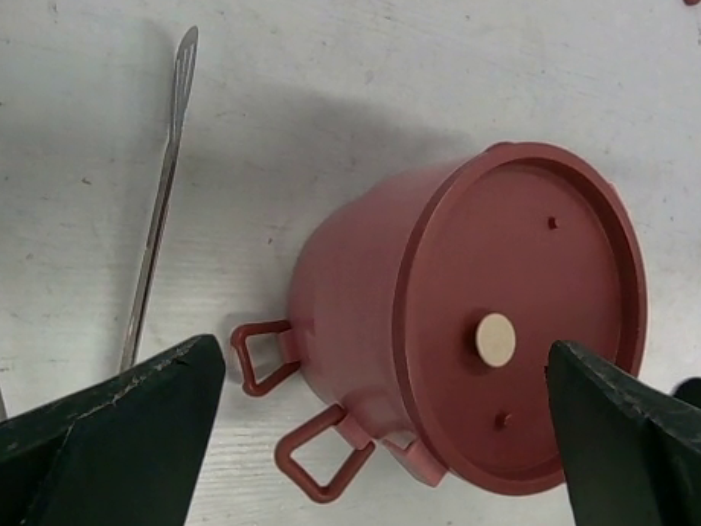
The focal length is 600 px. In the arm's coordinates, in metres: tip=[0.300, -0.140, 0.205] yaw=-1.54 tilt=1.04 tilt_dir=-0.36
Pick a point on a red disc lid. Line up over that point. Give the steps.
Red disc lid: pixel (524, 256)
Going straight down, the gripper lands at: (194, 328)
Offset right in the image ≈ 0.105 m
Offset up in the image ≈ 0.032 m
Image right, in the arm's axes = (cos(yaw), sin(yaw)) = (cos(-1.54), sin(-1.54)) = (0.031, -1.000)
Image up, in the arm's axes = (-sin(yaw), cos(yaw)) = (1.000, 0.031)
Move = offset right × image right + offset up × image up = 0.105 × (0.031, -1.000) + 0.032 × (1.000, 0.031) = (0.035, -0.104) m
Target = tip + move = (0.300, -0.140) + (0.035, -0.104) = (0.335, -0.244) m
Distance to move = √(0.035² + (-0.104)²) = 0.110 m
Lined up before the move (within 0.02 m)? 0.110 ≥ 0.02, so no
